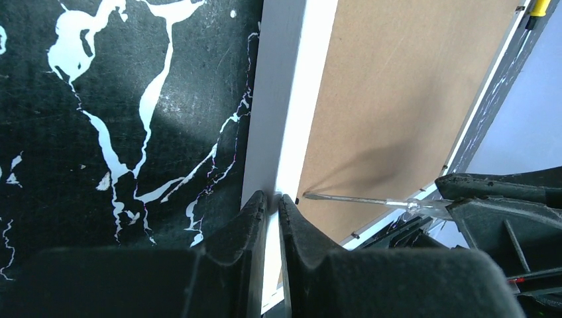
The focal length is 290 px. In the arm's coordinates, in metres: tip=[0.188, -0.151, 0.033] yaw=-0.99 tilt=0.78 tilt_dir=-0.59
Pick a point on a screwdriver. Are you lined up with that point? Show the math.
Screwdriver: pixel (430, 208)
Going straight down, the gripper lands at: (251, 181)
Gap right in the picture ≈ 0.089 m
Gap up in the picture ≈ -0.028 m
Picture right, in the arm's axes = (cos(yaw), sin(yaw)) = (cos(-0.99), sin(-0.99)) = (0.549, -0.836)
Picture up, in the arm's axes = (-sin(yaw), cos(yaw)) = (0.836, 0.549)
Move = gap right * picture right + gap up * picture up = 0.089 * (0.549, -0.836) + (-0.028) * (0.836, 0.549) = (0.025, -0.090) m
Goal = tip + move = (0.188, -0.151) + (0.025, -0.090) = (0.213, -0.241) m
Distance to move = sqrt(0.025^2 + (-0.090)^2) = 0.093 m
Lined up (within 0.02 m)? 0.093 >= 0.02, so no
